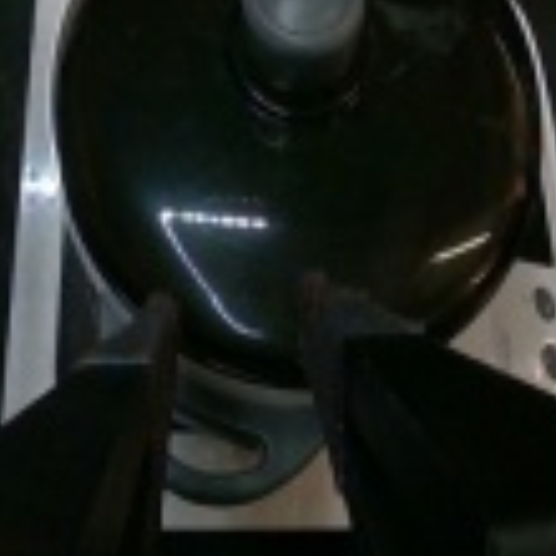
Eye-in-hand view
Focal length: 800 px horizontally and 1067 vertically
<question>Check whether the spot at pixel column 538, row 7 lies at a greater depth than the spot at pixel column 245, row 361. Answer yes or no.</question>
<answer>Yes</answer>
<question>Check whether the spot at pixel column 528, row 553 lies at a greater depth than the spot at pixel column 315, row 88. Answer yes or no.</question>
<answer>No</answer>
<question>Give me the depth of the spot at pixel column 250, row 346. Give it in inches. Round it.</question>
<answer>6</answer>
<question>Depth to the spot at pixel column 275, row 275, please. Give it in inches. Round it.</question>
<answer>6</answer>
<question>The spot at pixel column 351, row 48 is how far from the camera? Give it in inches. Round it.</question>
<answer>6</answer>
